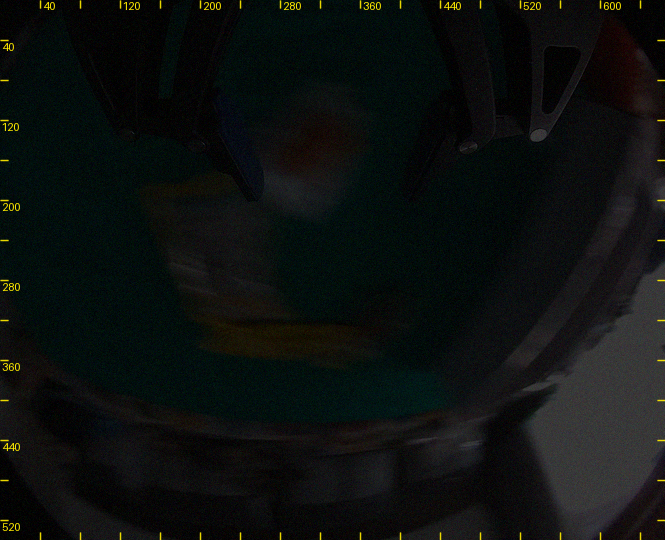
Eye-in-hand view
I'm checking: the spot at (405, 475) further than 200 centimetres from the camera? No
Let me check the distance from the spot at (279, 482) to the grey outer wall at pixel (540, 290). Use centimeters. 118.4 centimetres
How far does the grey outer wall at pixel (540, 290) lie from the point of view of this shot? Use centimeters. 23.5 centimetres
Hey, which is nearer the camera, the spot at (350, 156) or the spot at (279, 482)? The spot at (350, 156)
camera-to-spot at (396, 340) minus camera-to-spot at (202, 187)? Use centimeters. 14.2 centimetres
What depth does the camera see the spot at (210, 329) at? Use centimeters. 24.8 centimetres
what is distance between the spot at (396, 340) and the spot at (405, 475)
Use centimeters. 126.6 centimetres
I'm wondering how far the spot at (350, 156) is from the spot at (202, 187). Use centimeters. 10.8 centimetres
